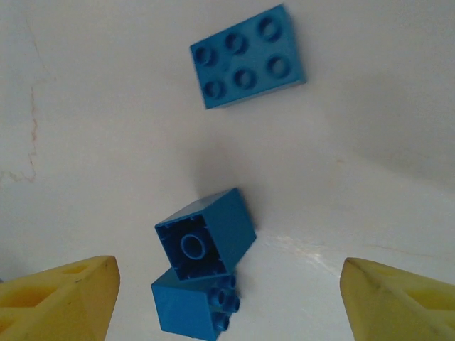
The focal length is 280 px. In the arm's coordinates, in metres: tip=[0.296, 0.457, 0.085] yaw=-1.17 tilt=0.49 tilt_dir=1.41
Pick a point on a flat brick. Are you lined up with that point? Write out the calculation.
Flat brick: pixel (247, 55)
Where the gripper would land: (279, 209)
Gap right in the picture ≈ -0.012 m
Gap up in the picture ≈ 0.076 m
Picture right, in the arm's axes = (cos(yaw), sin(yaw)) = (cos(-1.17), sin(-1.17)) = (0.390, -0.921)
Picture up, in the arm's axes = (-sin(yaw), cos(yaw)) = (0.921, 0.390)
Move = gap right * picture right + gap up * picture up = -0.012 * (0.390, -0.921) + 0.076 * (0.921, 0.390) = (0.065, 0.041) m
New position = tip + move = (0.296, 0.457) + (0.065, 0.041) = (0.361, 0.498) m
Length of the move = sqrt(0.065^2 + 0.041^2) = 0.077 m
Lined up (within 0.02 m)? 0.077 >= 0.02, so no
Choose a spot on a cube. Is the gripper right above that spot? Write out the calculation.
Cube: pixel (206, 234)
Where the gripper would land: (279, 209)
Gap right in the picture ≈ -0.026 m
Gap up in the picture ≈ -0.006 m
Picture right, in the arm's axes = (cos(yaw), sin(yaw)) = (cos(-1.17), sin(-1.17)) = (0.390, -0.921)
Picture up, in the arm's axes = (-sin(yaw), cos(yaw)) = (0.921, 0.390)
Move = gap right * picture right + gap up * picture up = -0.026 * (0.390, -0.921) + (-0.006) * (0.921, 0.390) = (-0.016, 0.022) m
New position = tip + move = (0.296, 0.457) + (-0.016, 0.022) = (0.280, 0.479) m
Length of the move = sqrt((-0.016)^2 + 0.022^2) = 0.027 m
Lined up (within 0.02 m)? 0.027 >= 0.02, so no
